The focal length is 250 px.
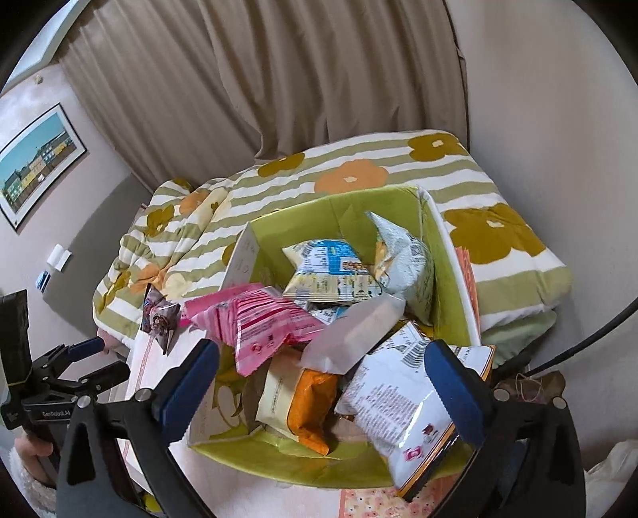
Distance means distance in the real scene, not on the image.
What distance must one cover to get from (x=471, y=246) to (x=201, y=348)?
56.2cm

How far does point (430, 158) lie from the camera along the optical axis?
0.80 meters

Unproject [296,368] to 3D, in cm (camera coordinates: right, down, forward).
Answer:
(-2.3, 9.8, 23.6)

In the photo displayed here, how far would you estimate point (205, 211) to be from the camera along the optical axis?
3.454 feet

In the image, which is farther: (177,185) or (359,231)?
(177,185)

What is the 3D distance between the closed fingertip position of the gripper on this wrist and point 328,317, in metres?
0.14

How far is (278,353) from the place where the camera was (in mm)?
253

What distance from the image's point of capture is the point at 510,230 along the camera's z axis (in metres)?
0.45

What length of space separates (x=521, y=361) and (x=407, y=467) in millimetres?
654

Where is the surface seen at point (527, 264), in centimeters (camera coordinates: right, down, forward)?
(43.3, -1.7, 37.3)

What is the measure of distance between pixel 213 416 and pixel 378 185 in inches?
31.90

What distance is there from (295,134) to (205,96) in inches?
23.38

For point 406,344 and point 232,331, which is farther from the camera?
point 232,331

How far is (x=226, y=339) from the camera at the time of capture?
0.774ft

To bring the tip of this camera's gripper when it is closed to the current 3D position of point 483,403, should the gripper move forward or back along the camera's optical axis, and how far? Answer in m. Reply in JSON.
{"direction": "back", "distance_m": 0.071}

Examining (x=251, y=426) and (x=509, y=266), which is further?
(x=509, y=266)

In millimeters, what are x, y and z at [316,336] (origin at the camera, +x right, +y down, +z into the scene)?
(-3, 64, 237)

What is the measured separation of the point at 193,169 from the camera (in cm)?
140.3

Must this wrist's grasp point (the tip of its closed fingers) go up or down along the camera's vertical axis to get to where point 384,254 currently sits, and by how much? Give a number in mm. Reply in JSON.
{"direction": "up", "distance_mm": 57}

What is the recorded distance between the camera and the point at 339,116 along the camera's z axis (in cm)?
110.3

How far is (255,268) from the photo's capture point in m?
0.34

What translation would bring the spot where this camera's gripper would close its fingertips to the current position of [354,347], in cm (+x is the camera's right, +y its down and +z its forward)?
(2.8, 2.5, 6.5)

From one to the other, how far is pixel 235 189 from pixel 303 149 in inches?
18.59

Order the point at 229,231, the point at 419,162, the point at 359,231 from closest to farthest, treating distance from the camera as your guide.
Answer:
1. the point at 359,231
2. the point at 419,162
3. the point at 229,231

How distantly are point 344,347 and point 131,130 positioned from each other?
5.908 feet

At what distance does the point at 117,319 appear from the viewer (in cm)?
74.2

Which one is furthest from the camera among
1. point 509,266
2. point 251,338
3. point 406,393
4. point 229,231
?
point 229,231
